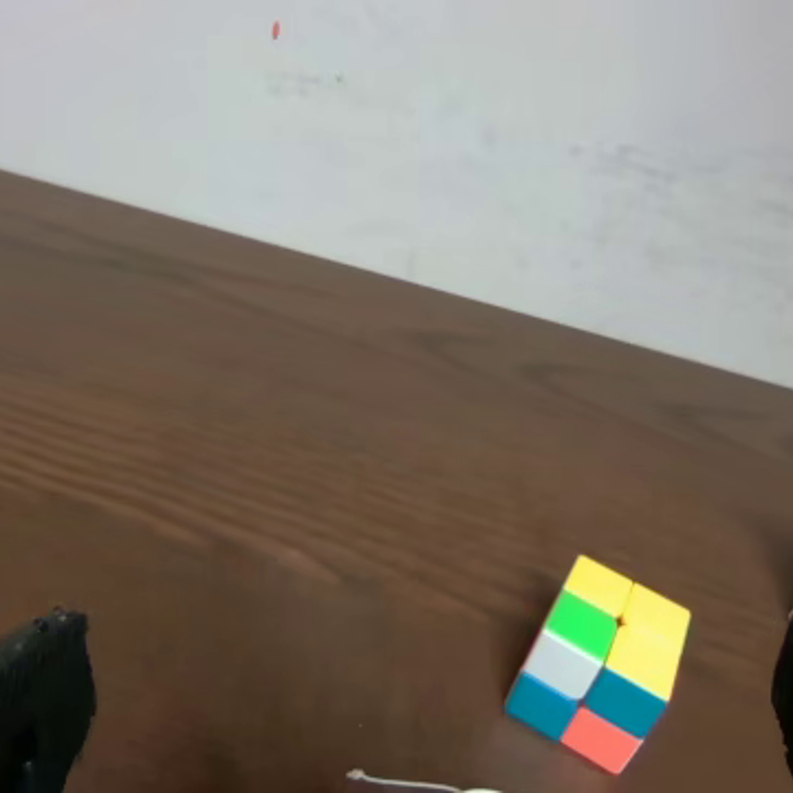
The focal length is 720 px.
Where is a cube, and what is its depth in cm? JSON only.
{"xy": [591, 690], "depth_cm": 26.0}
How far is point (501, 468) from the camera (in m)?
0.426
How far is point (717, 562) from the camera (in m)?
0.399
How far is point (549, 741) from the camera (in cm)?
28.0
